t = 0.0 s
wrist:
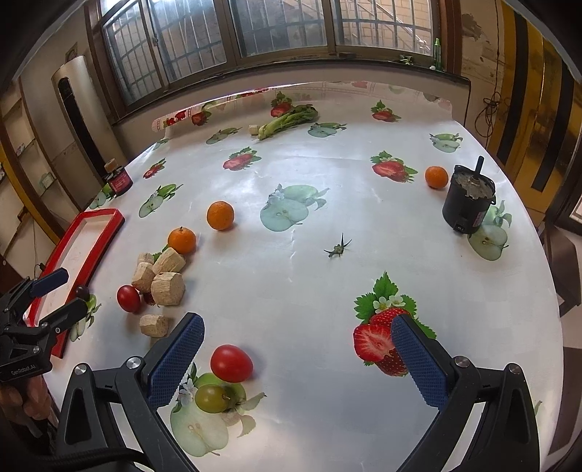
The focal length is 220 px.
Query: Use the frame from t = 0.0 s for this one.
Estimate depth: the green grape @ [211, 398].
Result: It's 13.4 centimeters away.
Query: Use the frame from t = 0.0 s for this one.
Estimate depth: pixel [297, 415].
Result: I'd say 13.8 centimeters.
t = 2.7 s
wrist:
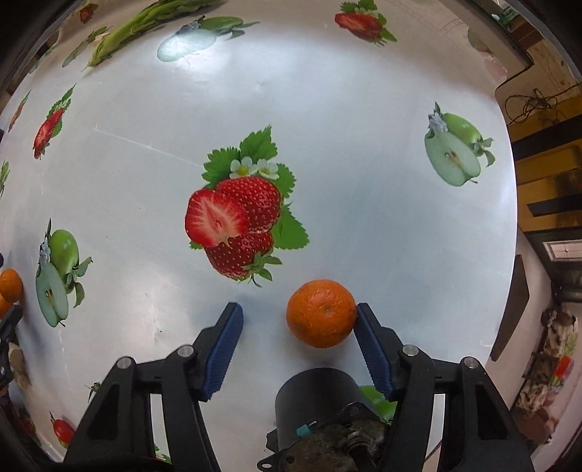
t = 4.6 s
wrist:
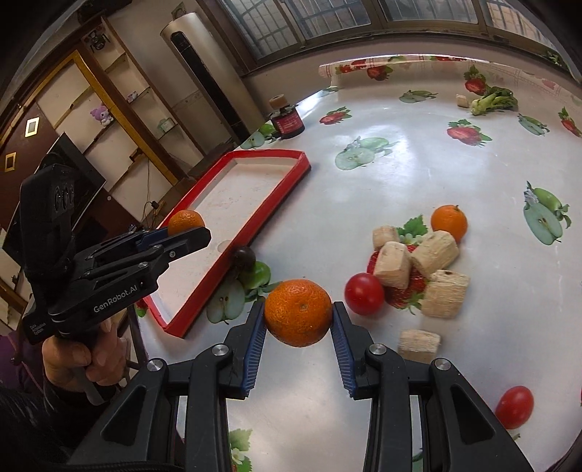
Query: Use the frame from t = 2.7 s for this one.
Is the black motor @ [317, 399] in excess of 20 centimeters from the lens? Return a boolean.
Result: False
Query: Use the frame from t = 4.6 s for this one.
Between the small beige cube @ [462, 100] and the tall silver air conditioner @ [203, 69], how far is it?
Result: About 188.9 centimeters apart.
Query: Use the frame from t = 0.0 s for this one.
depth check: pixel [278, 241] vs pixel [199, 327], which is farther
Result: Pixel [278, 241] lies farther out.
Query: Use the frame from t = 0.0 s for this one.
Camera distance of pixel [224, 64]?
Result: Estimated at 104.3 centimeters.
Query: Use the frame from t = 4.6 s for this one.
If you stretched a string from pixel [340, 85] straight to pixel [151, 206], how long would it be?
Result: It's about 202.7 centimeters.
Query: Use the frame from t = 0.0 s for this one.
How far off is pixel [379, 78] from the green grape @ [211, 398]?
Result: Close to 137.0 centimeters.
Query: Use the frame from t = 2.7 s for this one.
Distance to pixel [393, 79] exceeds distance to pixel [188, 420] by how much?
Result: 10.2 centimeters.
